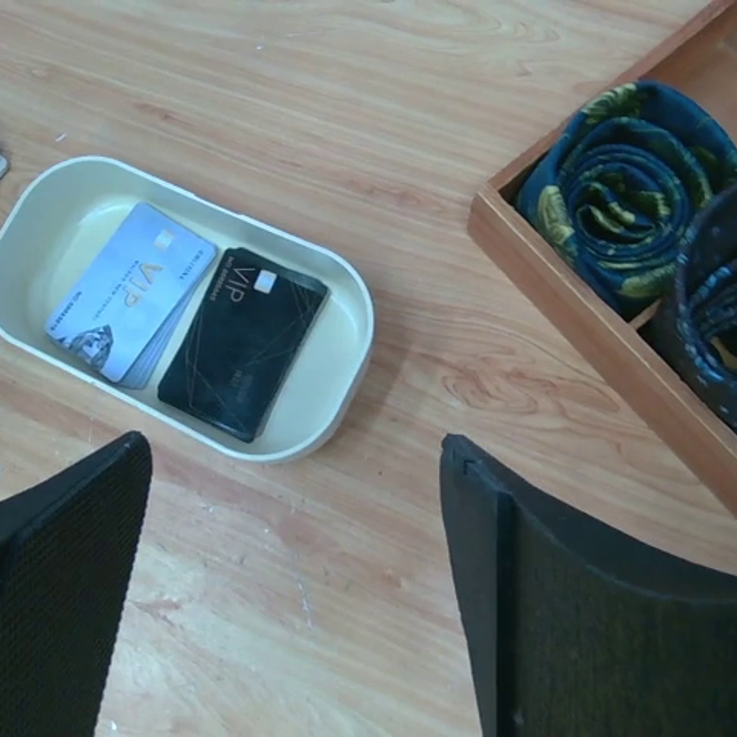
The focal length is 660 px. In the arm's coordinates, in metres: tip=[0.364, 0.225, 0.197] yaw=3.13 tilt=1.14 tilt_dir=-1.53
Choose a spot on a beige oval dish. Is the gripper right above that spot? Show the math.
Beige oval dish: at (76, 203)
Going straight down, the gripper lands at: (348, 504)
Offset right in the picture ≈ -0.143 m
Offset up in the picture ≈ 0.155 m
Picture right, in the arm's axes = (cos(yaw), sin(yaw)) = (cos(3.13), sin(3.13)) = (-1.000, 0.012)
Picture up, in the arm's axes = (-sin(yaw), cos(yaw)) = (-0.012, -1.000)
Move = offset right × picture right + offset up × picture up = -0.143 × (-1.000, 0.012) + 0.155 × (-0.012, -1.000) = (0.141, -0.157) m
Target = tip + move = (0.364, 0.225) + (0.141, -0.157) = (0.505, 0.068) m
Length of the move = √(0.141² + (-0.157)²) = 0.211 m
Lined up (within 0.02 m)? 0.211 ≥ 0.02, so no
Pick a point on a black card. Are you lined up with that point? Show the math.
Black card: at (229, 367)
Going straight down, the gripper lands at: (348, 504)
Offset right in the picture ≈ -0.058 m
Offset up in the picture ≈ 0.065 m
Picture right, in the arm's axes = (cos(yaw), sin(yaw)) = (cos(3.13), sin(3.13)) = (-1.000, 0.012)
Picture up, in the arm's axes = (-sin(yaw), cos(yaw)) = (-0.012, -1.000)
Move = offset right × picture right + offset up × picture up = -0.058 × (-1.000, 0.012) + 0.065 × (-0.012, -1.000) = (0.057, -0.066) m
Target = tip + move = (0.364, 0.225) + (0.057, -0.066) = (0.421, 0.159) m
Length of the move = √(0.057² + (-0.066)²) = 0.087 m
Lined up (within 0.02 m)? 0.087 ≥ 0.02, so no
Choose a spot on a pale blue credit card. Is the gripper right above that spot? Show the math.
Pale blue credit card: at (152, 260)
Going straight down, the gripper lands at: (348, 504)
Offset right in the picture ≈ -0.100 m
Offset up in the picture ≈ 0.124 m
Picture right, in the arm's axes = (cos(yaw), sin(yaw)) = (cos(3.13), sin(3.13)) = (-1.000, 0.012)
Picture up, in the arm's axes = (-sin(yaw), cos(yaw)) = (-0.012, -1.000)
Move = offset right × picture right + offset up × picture up = -0.100 × (-1.000, 0.012) + 0.124 × (-0.012, -1.000) = (0.099, -0.125) m
Target = tip + move = (0.364, 0.225) + (0.099, -0.125) = (0.463, 0.100) m
Length of the move = √(0.099² + (-0.125)²) = 0.159 m
Lined up (within 0.02 m)? 0.159 ≥ 0.02, so no
